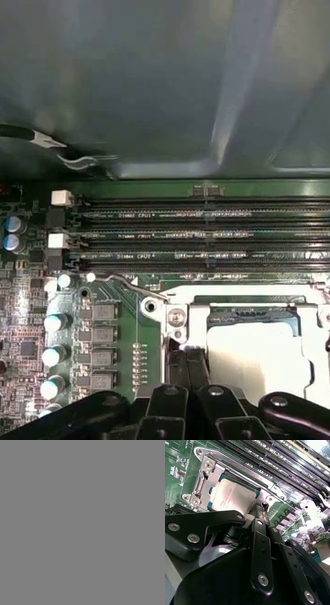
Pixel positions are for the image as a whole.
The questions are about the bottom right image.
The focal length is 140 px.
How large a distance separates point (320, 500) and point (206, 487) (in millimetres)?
121

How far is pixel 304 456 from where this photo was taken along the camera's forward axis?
0.121 meters

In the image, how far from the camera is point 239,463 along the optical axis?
0.130 metres

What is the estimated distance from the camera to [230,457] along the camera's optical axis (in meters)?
0.127

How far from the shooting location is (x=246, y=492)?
143 mm

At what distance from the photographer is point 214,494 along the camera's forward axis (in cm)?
14.8

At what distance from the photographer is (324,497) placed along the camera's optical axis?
13.9cm

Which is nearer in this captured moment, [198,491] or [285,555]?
[285,555]

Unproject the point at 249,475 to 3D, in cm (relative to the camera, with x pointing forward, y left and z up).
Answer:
(13.7, -0.2, 4.8)

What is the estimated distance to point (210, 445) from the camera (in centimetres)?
12.2

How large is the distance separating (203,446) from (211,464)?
0.016 metres

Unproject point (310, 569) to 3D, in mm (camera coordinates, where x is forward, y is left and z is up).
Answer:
(98, -46, -34)

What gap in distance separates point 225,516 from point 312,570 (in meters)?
0.075

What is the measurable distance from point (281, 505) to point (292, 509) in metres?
0.014

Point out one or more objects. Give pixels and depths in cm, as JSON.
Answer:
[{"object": "cpu", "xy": [232, 497], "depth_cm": 14.9}]

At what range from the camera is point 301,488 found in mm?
139

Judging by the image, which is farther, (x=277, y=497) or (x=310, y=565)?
(x=277, y=497)
